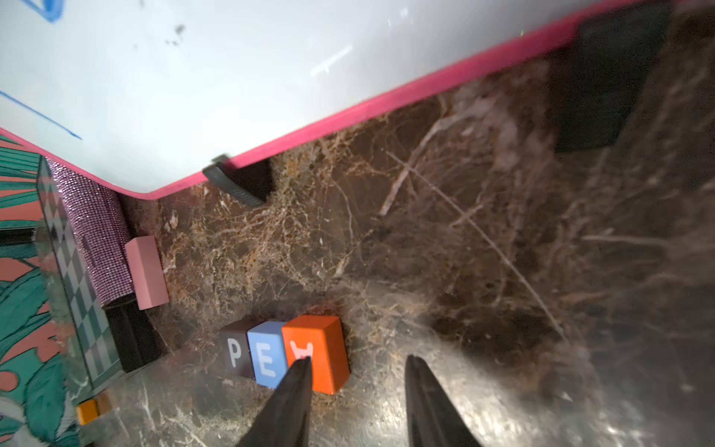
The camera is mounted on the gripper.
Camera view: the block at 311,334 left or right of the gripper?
Left
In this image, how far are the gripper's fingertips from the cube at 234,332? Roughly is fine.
0.10 metres
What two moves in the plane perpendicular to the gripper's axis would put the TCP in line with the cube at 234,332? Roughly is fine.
Left 0.08 metres; down 0.04 metres
